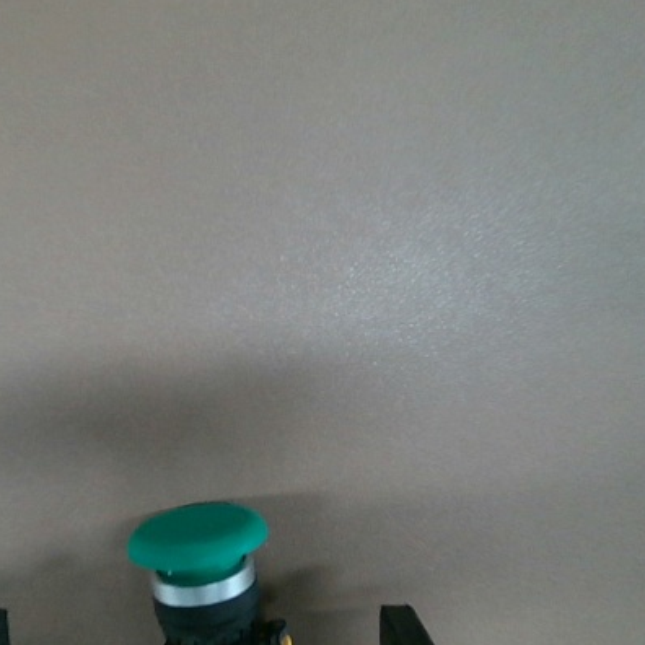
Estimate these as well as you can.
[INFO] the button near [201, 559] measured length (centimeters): 3.8
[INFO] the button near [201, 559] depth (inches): 6.5
